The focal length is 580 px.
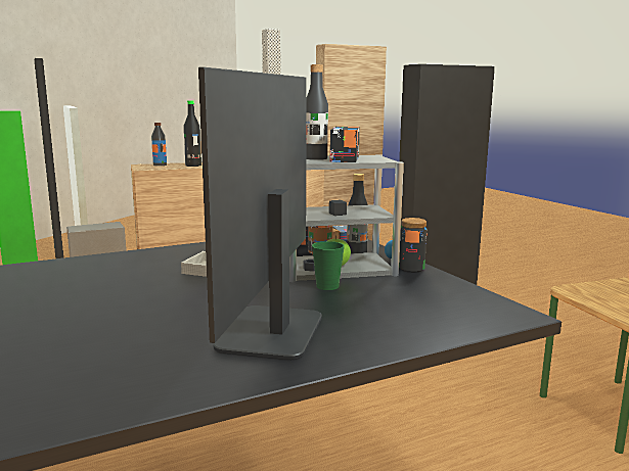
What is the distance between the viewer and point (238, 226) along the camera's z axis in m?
0.886

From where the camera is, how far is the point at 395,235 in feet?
4.750

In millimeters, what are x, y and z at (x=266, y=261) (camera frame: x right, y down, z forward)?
(-88, 47, 1052)

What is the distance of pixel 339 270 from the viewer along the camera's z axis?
53.64 inches

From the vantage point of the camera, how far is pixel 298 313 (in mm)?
1199

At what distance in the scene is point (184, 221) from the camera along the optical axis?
267.1cm

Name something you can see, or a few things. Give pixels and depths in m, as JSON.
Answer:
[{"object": "jar", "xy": [412, 244], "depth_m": 1.479}, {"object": "cup", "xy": [327, 264], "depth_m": 1.343}, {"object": "box", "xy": [345, 144], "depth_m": 1.392}, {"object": "bottle", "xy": [316, 116], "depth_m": 1.423}]

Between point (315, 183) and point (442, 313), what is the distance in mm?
1609

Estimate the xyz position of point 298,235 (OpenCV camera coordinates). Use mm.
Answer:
(-37, 0, 1300)

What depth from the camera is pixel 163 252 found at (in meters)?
1.666

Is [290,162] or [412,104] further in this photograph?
[412,104]

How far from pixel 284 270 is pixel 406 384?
149.3 cm

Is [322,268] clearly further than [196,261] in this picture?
No

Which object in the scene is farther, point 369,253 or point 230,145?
point 369,253

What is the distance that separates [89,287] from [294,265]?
1.611 ft

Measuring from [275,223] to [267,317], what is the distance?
0.234 meters

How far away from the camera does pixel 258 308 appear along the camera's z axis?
122.6 centimetres

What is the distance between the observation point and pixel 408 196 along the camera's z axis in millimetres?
2679
